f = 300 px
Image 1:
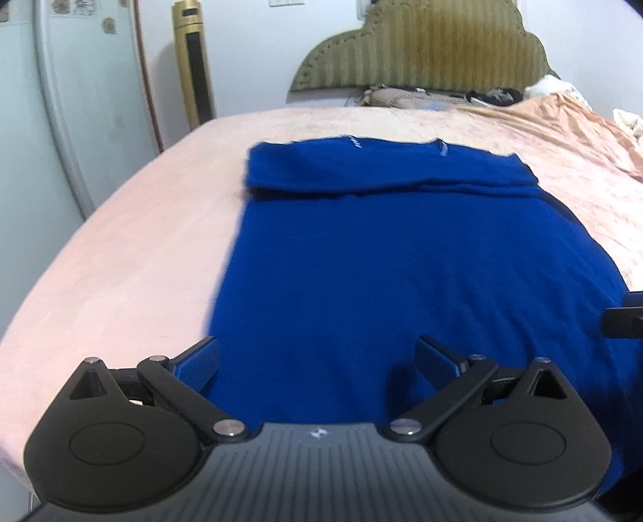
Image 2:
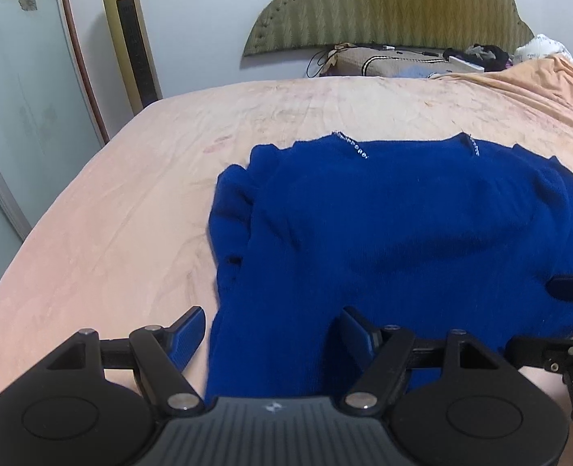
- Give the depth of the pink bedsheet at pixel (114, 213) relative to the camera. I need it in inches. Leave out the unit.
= 11
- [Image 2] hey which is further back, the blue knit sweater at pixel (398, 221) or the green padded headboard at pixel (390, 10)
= green padded headboard
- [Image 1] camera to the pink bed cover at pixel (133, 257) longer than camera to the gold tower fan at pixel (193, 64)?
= No.
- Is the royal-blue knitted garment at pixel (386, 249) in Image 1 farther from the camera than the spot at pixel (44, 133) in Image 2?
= No.
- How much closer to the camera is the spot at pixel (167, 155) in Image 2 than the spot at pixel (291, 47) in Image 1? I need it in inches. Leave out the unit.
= 34
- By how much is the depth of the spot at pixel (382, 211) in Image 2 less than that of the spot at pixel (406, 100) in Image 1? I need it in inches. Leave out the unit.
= 35
